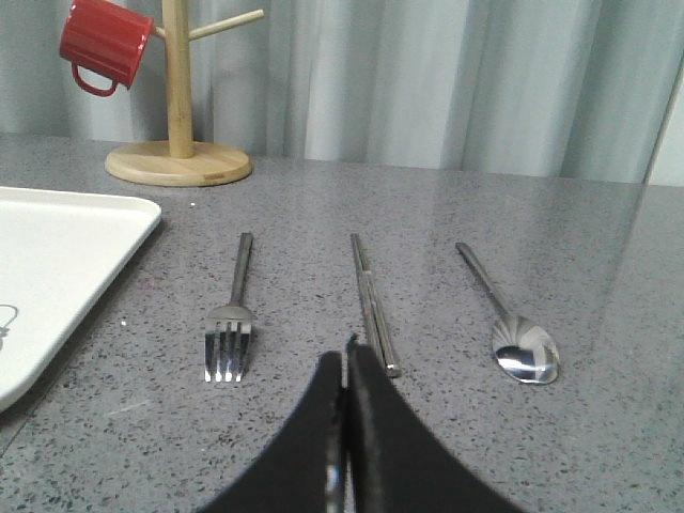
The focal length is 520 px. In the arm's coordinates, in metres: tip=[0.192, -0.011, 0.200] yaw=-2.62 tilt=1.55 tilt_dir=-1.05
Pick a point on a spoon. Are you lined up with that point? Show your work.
Spoon: pixel (526, 353)
Going straight down, the gripper lands: below the image
Gap right in the image ~ 0.104 m
Gap up in the image ~ 0.156 m
Image right, in the arm's axes = (cos(yaw), sin(yaw)) = (cos(-2.62), sin(-2.62)) = (-0.867, -0.498)
Image up, in the arm's axes = (-sin(yaw), cos(yaw)) = (0.498, -0.867)
Move = gap right * image right + gap up * image up = 0.104 * (-0.867, -0.498) + 0.156 * (0.498, -0.867) = (-0.012, -0.187) m
Goal = tip + move = (0.192, -0.011) + (-0.012, -0.187) = (0.180, -0.198) m
Length of the move = sqrt((-0.012)**2 + (-0.187)**2) = 0.187 m
Lined up (within 0.02 m)? 0.187 >= 0.02, so no
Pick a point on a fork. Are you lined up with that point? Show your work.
Fork: pixel (229, 323)
Going straight down, the gripper lands: below the image
Gap right in the image ~ -0.060 m
Gap up in the image ~ 0.151 m
Image right, in the arm's axes = (cos(yaw), sin(yaw)) = (cos(-2.62), sin(-2.62)) = (-0.867, -0.498)
Image up, in the arm's axes = (-sin(yaw), cos(yaw)) = (0.498, -0.867)
Move = gap right * image right + gap up * image up = -0.060 * (-0.867, -0.498) + 0.151 * (0.498, -0.867) = (0.127, -0.101) m
Goal = tip + move = (0.192, -0.011) + (0.127, -0.101) = (0.319, -0.112) m
Length of the move = sqrt(0.127**2 + (-0.101)**2) = 0.162 m
Lined up (within 0.02 m)? 0.162 >= 0.02, so no
